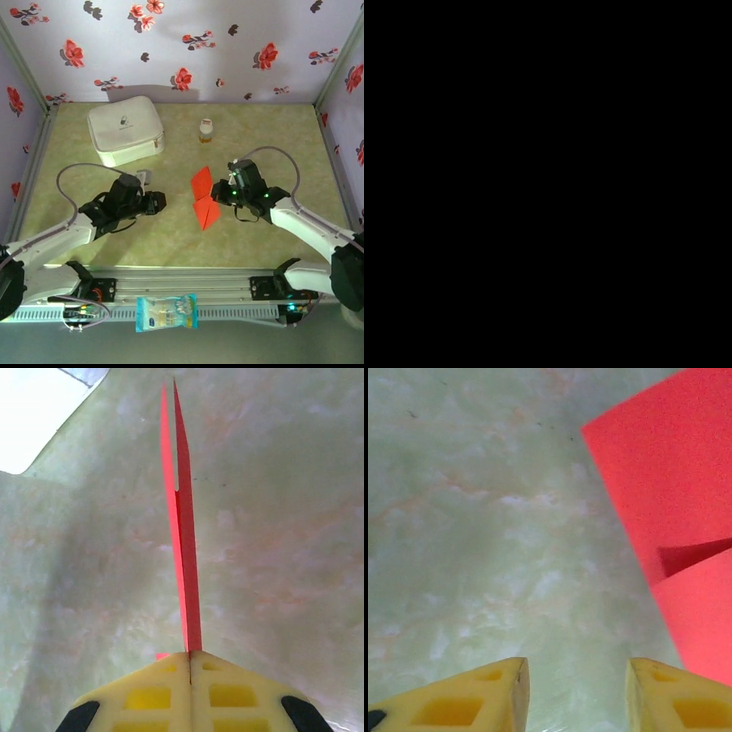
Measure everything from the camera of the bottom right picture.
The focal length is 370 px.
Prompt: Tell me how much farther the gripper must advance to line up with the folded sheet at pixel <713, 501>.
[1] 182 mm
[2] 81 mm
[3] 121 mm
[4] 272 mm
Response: 3

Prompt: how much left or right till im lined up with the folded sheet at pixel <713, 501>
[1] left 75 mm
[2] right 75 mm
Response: 2

